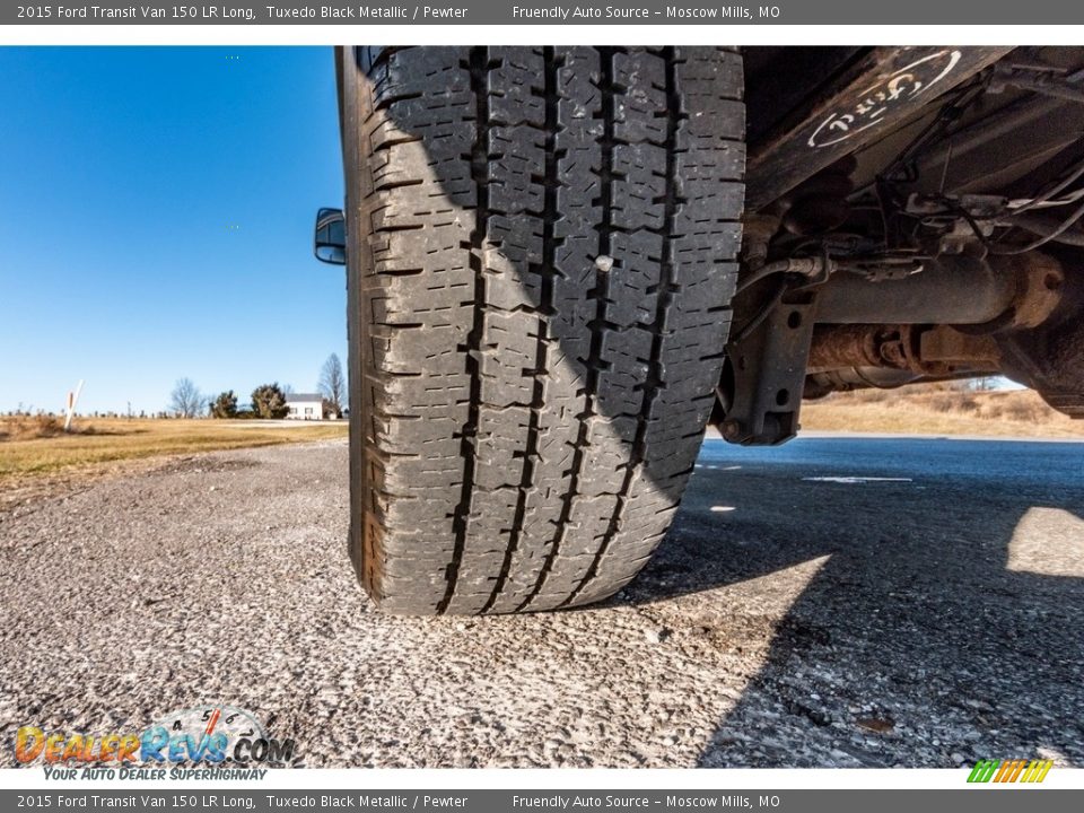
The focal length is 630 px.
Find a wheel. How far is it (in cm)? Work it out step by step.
Pixel: (532, 314)
Opposite edges: (487, 612), (573, 47)
Size in the image = √((573 - 487)² + (612 - 47)²) = 572 px
Actual size ≈ 37.0 cm
Distance from the camera = focal length × actual size / size in the image = 630 × 37.0 / 572 = 40.8 cm
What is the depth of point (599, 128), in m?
0.389
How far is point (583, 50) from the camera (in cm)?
38.9
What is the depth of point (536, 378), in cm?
40.8
